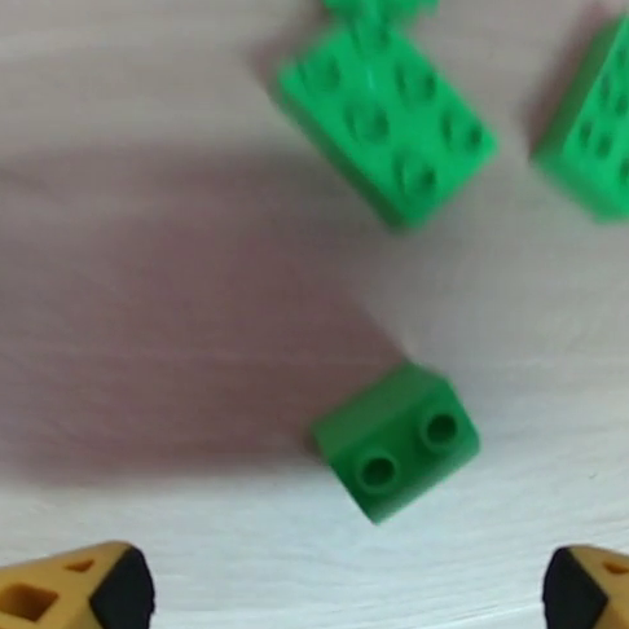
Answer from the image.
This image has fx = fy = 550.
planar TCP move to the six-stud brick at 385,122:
right: 0.01 m and up: 0.07 m
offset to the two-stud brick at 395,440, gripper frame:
right: 0.01 m, up: 0.01 m and forward: 0.03 m
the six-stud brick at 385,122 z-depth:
0.12 m
